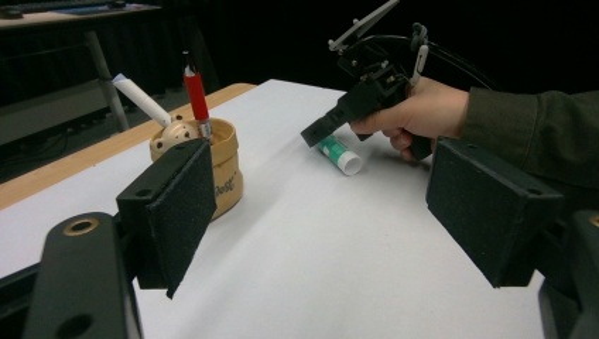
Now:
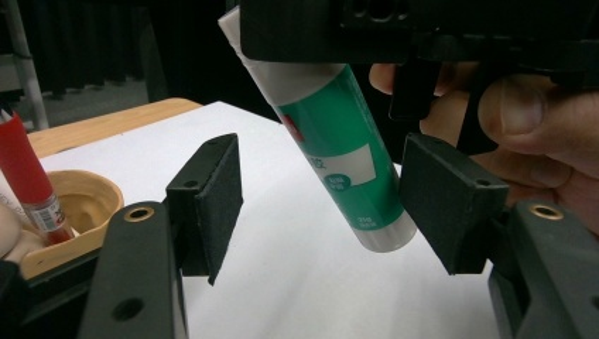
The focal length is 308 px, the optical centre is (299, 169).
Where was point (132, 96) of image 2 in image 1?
hidden
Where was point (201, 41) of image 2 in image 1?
[244, 36]
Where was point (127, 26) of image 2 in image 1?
[177, 36]
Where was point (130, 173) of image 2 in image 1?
hidden
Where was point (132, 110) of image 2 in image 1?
[206, 98]
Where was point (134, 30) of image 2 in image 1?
[183, 38]
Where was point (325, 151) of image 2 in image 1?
moved
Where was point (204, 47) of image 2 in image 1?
[247, 40]
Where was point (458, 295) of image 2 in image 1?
hidden
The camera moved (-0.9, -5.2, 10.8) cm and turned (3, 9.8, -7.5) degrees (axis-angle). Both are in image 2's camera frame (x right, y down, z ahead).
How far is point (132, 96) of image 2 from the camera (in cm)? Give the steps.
Match in image 1: hidden, so can't triangulate
Depth ≈ 212.1 cm
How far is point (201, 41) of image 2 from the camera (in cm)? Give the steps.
Match in image 1: (244, 36)
Lens distortion: small
Without the rotation = (244, 36) rotated by (-3, -9.8, 7.5) degrees = (207, 40)
Shift in x = 207 - 201 = 6 px, too small to triangulate
Depth ≈ 121.3 cm
